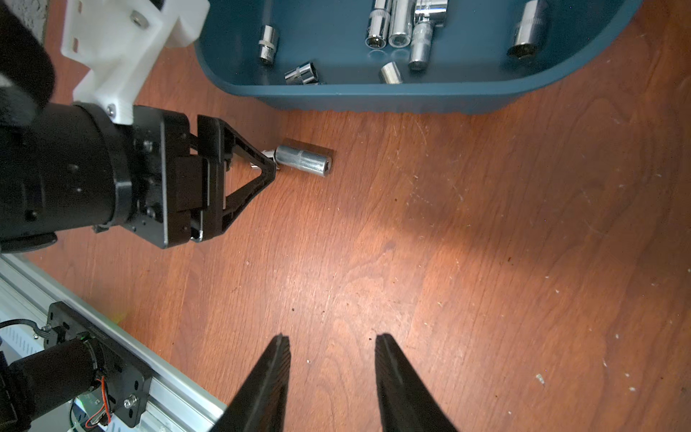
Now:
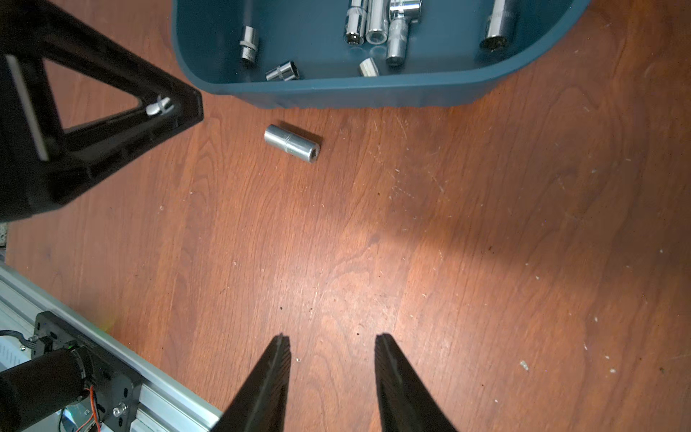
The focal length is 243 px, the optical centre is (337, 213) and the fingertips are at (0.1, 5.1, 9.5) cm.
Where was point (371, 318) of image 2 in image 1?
[384, 323]
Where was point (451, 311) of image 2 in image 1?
[466, 321]
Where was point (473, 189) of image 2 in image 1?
[494, 199]
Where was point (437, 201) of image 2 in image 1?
[455, 209]
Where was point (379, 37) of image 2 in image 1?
[402, 41]
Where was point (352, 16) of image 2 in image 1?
[375, 18]
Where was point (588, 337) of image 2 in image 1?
[608, 353]
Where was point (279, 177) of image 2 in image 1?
[295, 179]
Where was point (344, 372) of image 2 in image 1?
[355, 376]
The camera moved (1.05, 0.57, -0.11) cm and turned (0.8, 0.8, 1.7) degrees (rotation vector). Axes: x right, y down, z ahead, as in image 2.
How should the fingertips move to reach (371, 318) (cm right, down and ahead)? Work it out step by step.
Match in image 1: (384, 323)
Lens distortion: small
Corrected for the turn = (384, 323) rotated by (-0.8, -0.8, -1.7) degrees = (384, 325)
Disparity in x = 384 - 371 = 13 px
Pixels from centre = 384 - 337 = 47 px
Depth = (focal length · move right - pixels from centre · move ahead) / disparity = (243 · 1.05 - 47 · (-0.11)) / 13 = (255.15 - (-5.17)) / 13 = 260.32 / 13 = 20.0 cm
Right of the camera ≈ 2.9 cm
Down from the camera ≈ 8.0 cm
From the fingertips = (right, down, depth) - fingertips = (2.9, 8.0, 20.0) - (0.1, 5.1, 9.5) = (2.8, 2.9, 10.5) cm
If I closed now, would that point be between the fingertips? no
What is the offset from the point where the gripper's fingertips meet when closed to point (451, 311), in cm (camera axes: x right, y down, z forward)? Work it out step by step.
Match in image 1: (466, 321)
Lens distortion: small
Corrected for the turn = (466, 321) rotated by (-0.8, -0.8, -1.7) degrees = (466, 320)
Disparity in x = 466 - 451 = 15 px
Pixels from centre = 466 - 337 = 129 px
Depth = (focal length · move right - pixels from centre · move ahead) / disparity = (243 · 1.05 - 129 · (-0.11)) / 15 = (255.15 - (-14.19)) / 15 = 269.34 / 15 = 18.0 cm
Right of the camera ≈ 8.5 cm
Down from the camera ≈ 6.7 cm
From the fingertips = (right, down, depth) - fingertips = (8.5, 6.7, 18.0) - (0.1, 5.1, 9.5) = (8.4, 1.6, 8.5) cm
If I closed now, would that point be between the fingertips? no
